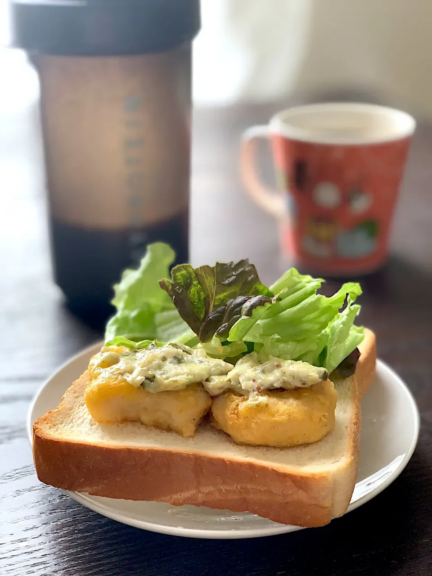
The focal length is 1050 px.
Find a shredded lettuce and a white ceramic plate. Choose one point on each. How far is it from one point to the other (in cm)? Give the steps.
Shredded lettuce: pixel (249, 329), depth ≈ 44.1 cm
White ceramic plate: pixel (203, 521), depth ≈ 40.9 cm
Gap in the image plane ≈ 7.6 cm
Depth gap = 44.1 − 40.9 = 3.2 cm
Distance = √(gap in the image plane² + depth gap²) = √(7.6² + 3.2²) = 8.2 cm
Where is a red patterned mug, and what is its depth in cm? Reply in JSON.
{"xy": [333, 182], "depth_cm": 62.2}
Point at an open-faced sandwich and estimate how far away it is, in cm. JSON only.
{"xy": [217, 395], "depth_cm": 42.3}
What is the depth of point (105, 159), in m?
0.566
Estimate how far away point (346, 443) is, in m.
0.425
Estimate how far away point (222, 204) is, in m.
0.762
